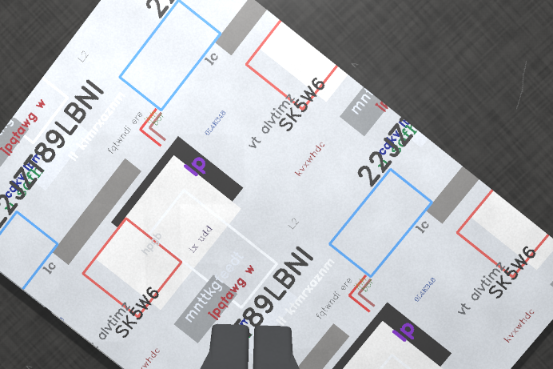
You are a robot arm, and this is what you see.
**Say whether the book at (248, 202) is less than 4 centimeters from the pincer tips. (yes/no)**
no

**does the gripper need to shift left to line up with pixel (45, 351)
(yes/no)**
yes

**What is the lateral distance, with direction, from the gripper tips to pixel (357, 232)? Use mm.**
right by 44 millimeters

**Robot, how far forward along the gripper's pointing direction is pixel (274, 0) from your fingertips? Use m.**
0.15 meters

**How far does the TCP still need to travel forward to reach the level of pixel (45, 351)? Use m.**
0.07 meters

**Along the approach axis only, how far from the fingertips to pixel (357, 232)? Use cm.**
9 centimeters

